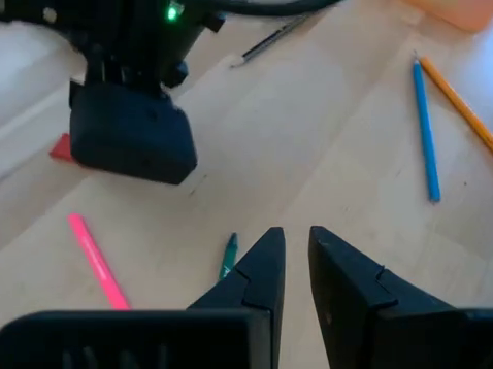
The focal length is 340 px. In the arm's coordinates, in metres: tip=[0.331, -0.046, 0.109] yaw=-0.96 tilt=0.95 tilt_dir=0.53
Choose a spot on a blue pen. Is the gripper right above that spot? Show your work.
Blue pen: at (421, 97)
Going straight down, the gripper lands at: (258, 325)
Gap right in the picture ≈ 0.154 m
Gap up in the picture ≈ 0.207 m
Picture right, in the arm's axes = (cos(yaw), sin(yaw)) = (cos(-0.96), sin(-0.96)) = (0.574, -0.819)
Picture up, in the arm's axes = (-sin(yaw), cos(yaw)) = (0.819, 0.574)
Move = gap right · picture right + gap up · picture up = 0.154 · (0.574, -0.819) + 0.207 · (0.819, 0.574) = (0.258, -0.007) m
Goal = tip + move = (0.331, -0.046) + (0.258, -0.007) = (0.589, -0.053) m
Distance to move = √(0.258² + (-0.007)²) = 0.258 m
Lined up (within 0.02 m)? 0.258 ≥ 0.02, so no
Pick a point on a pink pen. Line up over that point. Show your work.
Pink pen: at (77, 224)
Going straight down, the gripper lands at: (258, 325)
Gap right in the picture ≈ -0.127 m
Gap up in the picture ≈ 0.063 m
Picture right, in the arm's axes = (cos(yaw), sin(yaw)) = (cos(-0.96), sin(-0.96)) = (0.574, -0.819)
Picture up, in the arm's axes = (-sin(yaw), cos(yaw)) = (0.819, 0.574)
Move = gap right · picture right + gap up · picture up = -0.127 · (0.574, -0.819) + 0.063 · (0.819, 0.574) = (-0.021, 0.140) m
Goal = tip + move = (0.331, -0.046) + (-0.021, 0.140) = (0.310, 0.094) m
Distance to move = √((-0.021)² + 0.140²) = 0.142 m
Lined up already (within 0.02 m)? 0.142 ≥ 0.02, so no
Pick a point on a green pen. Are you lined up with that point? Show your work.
Green pen: at (231, 247)
Going straight down, the gripper lands at: (258, 325)
Gap right in the picture ≈ -0.019 m
Gap up in the picture ≈ 0.049 m
Picture right, in the arm's axes = (cos(yaw), sin(yaw)) = (cos(-0.96), sin(-0.96)) = (0.574, -0.819)
Picture up, in the arm's axes = (-sin(yaw), cos(yaw)) = (0.819, 0.574)
Move = gap right · picture right + gap up · picture up = -0.019 · (0.574, -0.819) + 0.049 · (0.819, 0.574) = (0.029, 0.044) m
Goal = tip + move = (0.331, -0.046) + (0.029, 0.044) = (0.360, -0.002) m
Distance to move = √(0.029² + 0.044²) = 0.053 m
Lined up (within 0.02 m)? 0.053 ≥ 0.02, so no
